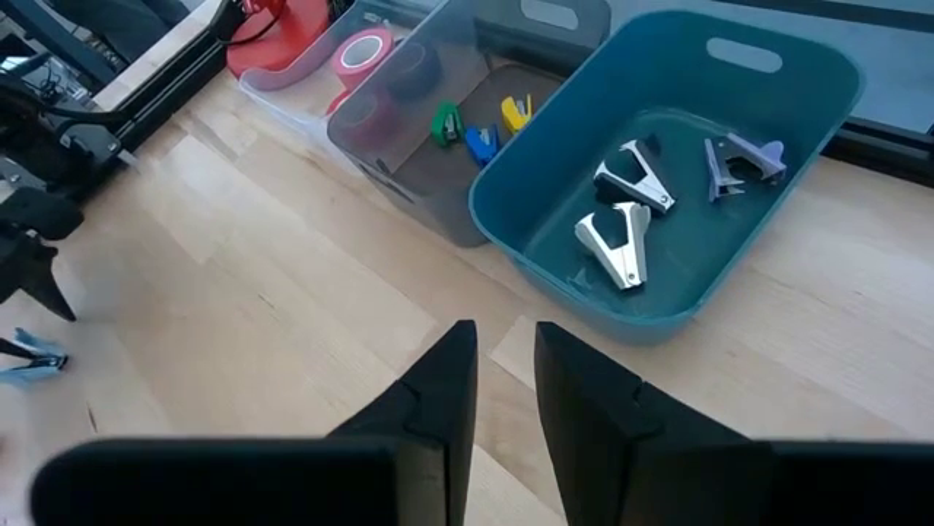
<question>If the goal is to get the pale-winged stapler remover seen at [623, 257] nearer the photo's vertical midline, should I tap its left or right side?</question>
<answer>right</answer>
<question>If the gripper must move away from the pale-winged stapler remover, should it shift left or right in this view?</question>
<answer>left</answer>
